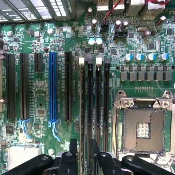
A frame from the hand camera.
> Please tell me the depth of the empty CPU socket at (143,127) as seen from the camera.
183 millimeters
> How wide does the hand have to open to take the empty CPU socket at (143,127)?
48 millimeters
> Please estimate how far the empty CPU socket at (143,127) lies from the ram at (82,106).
84 millimeters
